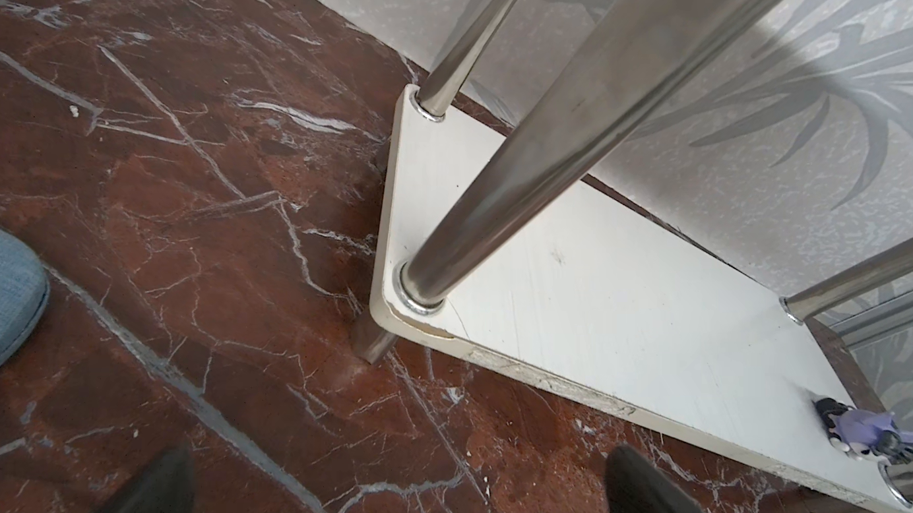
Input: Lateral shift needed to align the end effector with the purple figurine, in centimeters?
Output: Looks like 35.5 cm right.
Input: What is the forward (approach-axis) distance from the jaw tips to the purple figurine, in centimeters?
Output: Close to 16.8 cm.
